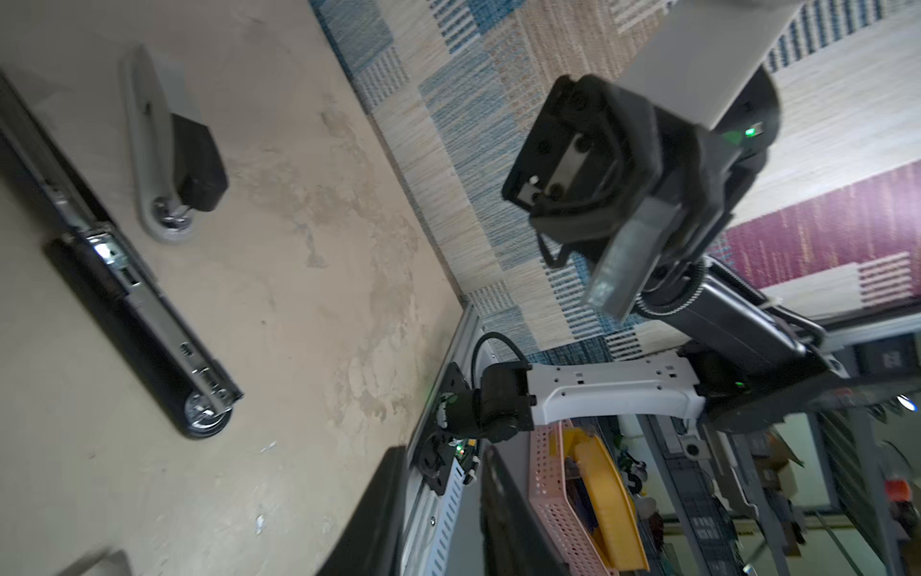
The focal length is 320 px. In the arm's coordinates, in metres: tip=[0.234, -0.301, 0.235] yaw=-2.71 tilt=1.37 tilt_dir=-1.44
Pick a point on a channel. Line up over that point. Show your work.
Channel: pixel (149, 311)
Spot straight below the gripper: (122, 533)
Offset right in the image ≈ -0.054 m, ignoring height (the point only appears right of the landing spot because of the viewpoint)
Offset up in the image ≈ 0.105 m
Image right, in the arm's axes = (cos(yaw), sin(yaw)) = (cos(-2.71), sin(-2.71)) = (-0.908, -0.418)
Image up, in the arm's axes = (-sin(yaw), cos(yaw)) = (0.418, -0.908)
Move = offset right × image right + offset up × image up = -0.054 × (-0.908, -0.418) + 0.105 × (0.418, -0.908) = (0.093, -0.073) m
Goal = tip + move = (0.234, -0.301) + (0.093, -0.073) = (0.327, -0.374) m
Length of the move = √(0.093² + (-0.073)²) = 0.118 m
Lined up before the move (within 0.02 m)? 0.118 ≥ 0.02, so no
